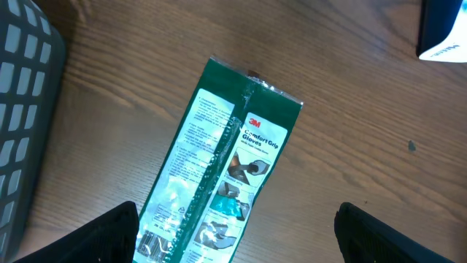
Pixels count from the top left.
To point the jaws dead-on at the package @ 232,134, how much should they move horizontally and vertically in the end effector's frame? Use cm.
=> left: 0.4 cm; down: 6.6 cm
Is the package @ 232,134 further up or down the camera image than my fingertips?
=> up
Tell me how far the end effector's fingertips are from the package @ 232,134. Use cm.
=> 21.3 cm
